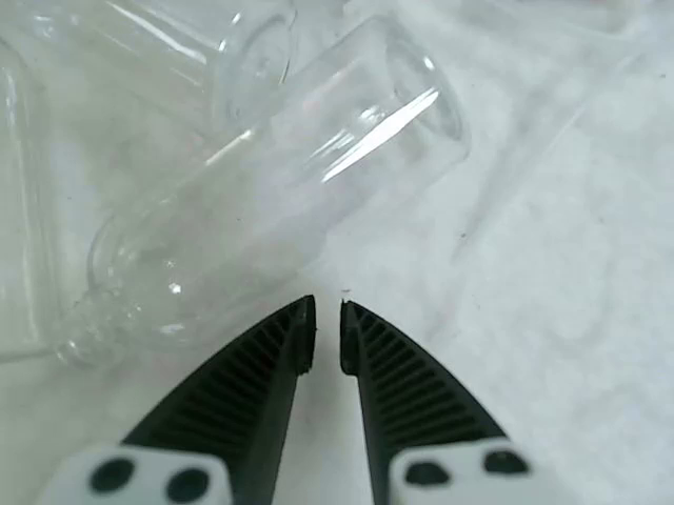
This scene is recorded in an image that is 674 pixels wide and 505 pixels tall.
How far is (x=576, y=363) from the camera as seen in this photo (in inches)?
5.96

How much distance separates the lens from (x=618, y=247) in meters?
0.159

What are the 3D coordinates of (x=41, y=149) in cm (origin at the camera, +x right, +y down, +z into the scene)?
(-10.7, -3.6, 16.7)

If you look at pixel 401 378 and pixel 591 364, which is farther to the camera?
pixel 591 364

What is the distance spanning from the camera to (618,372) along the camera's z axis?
150mm

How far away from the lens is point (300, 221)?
15.8 centimetres

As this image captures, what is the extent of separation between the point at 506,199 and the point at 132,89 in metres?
0.134

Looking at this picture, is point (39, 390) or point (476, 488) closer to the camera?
point (476, 488)

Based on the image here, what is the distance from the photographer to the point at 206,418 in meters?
0.088

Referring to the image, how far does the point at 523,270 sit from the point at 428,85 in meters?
0.070

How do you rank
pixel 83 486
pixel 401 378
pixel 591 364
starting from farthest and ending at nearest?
1. pixel 591 364
2. pixel 401 378
3. pixel 83 486

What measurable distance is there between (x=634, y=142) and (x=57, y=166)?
0.199 metres

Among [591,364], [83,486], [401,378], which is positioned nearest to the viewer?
[83,486]

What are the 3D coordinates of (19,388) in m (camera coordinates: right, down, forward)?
(-0.110, 0.046, 0.161)

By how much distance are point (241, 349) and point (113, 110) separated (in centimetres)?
10.9

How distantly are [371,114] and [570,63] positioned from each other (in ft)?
0.232

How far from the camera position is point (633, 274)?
157mm

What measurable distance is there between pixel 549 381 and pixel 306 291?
8.3 centimetres

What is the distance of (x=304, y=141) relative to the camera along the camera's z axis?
159 millimetres

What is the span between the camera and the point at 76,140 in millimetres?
167

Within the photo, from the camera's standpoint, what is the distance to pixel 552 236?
16.0cm

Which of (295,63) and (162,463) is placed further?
(295,63)

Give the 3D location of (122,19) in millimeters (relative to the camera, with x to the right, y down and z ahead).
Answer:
(-78, -82, 167)
